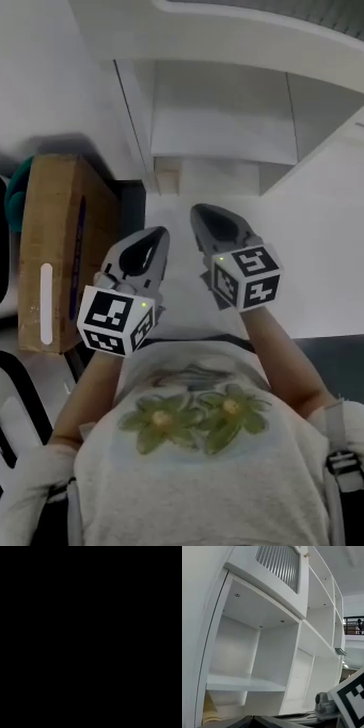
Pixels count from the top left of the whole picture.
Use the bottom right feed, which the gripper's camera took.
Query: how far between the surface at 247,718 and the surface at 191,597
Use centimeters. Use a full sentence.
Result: Measured in 3D, the distance from the surface at 247,718 to the surface at 191,597 is 22.6 cm.
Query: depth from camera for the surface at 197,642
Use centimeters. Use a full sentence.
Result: Relative to the camera, the surface at 197,642 sits at a depth of 15.6 cm.
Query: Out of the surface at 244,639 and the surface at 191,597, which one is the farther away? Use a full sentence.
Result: Between the surface at 244,639 and the surface at 191,597, the greater distance from the camera belongs to the surface at 244,639.
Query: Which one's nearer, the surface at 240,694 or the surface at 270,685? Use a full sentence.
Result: Of the surface at 270,685 and the surface at 240,694, the one nearer the lens is the surface at 270,685.
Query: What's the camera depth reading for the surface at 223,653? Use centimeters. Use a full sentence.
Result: The distance from the camera to the surface at 223,653 comes out to 40.4 cm.
